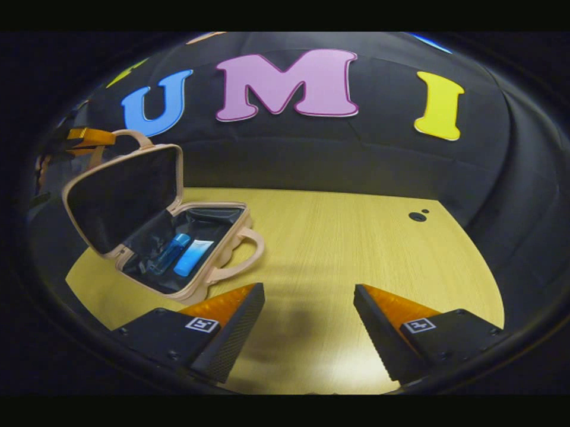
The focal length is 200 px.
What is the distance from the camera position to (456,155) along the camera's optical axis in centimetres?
38.0

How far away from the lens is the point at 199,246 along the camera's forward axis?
1.277 feet

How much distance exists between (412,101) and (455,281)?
503mm

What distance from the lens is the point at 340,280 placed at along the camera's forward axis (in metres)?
0.30

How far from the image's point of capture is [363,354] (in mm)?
169

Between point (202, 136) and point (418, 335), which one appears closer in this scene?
point (418, 335)

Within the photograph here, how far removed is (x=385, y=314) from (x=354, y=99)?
497 mm

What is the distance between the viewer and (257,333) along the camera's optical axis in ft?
0.73

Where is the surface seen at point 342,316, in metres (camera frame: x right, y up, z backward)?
(0.083, -0.177, -0.236)

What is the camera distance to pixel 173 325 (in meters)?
0.07

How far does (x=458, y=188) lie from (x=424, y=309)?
654mm

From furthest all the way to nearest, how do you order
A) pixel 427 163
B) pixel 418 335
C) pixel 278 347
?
pixel 427 163, pixel 278 347, pixel 418 335

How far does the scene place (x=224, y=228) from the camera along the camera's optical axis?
0.46m

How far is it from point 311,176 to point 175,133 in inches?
19.07

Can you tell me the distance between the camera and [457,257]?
0.29 metres

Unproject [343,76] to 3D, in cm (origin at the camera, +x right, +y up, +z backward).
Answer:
(12.9, 38.6, -33.1)

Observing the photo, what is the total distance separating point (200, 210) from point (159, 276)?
0.23 meters

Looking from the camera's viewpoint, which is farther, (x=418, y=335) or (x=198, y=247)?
(x=198, y=247)

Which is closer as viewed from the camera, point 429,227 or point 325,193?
point 429,227

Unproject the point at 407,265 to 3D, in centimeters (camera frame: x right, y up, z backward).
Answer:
(24.0, -11.7, -30.5)

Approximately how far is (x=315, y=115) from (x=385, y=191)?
343 mm

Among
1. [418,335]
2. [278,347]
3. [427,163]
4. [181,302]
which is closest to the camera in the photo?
[418,335]

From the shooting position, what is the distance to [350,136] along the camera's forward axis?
0.44m
